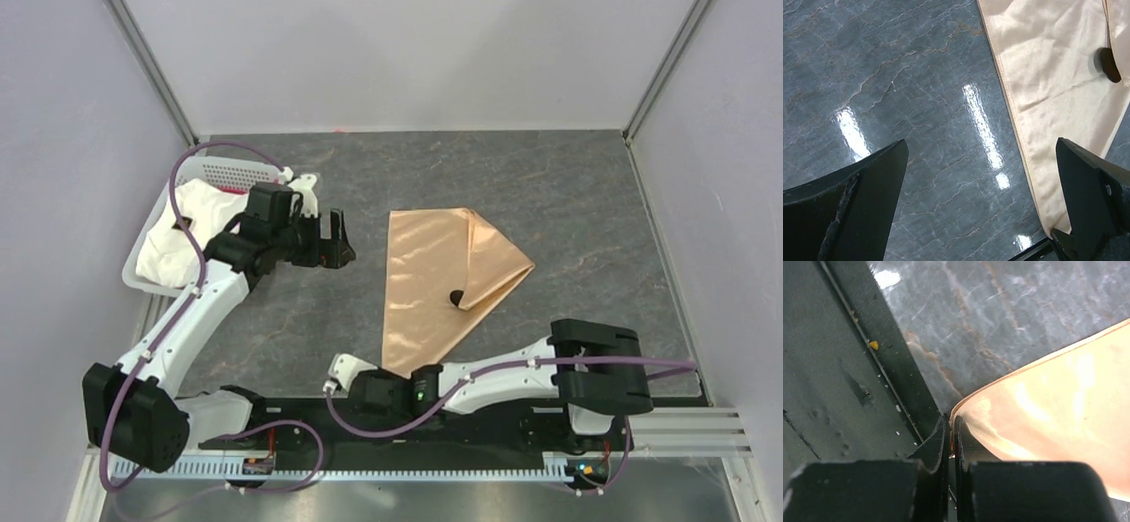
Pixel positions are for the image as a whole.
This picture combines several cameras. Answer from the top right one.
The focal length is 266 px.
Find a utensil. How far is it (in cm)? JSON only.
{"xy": [1110, 64], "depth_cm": 36.8}
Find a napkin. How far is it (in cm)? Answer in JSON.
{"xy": [1054, 51], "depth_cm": 34.8}
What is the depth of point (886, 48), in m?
0.281
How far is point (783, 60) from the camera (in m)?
0.251
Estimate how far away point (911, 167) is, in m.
0.302
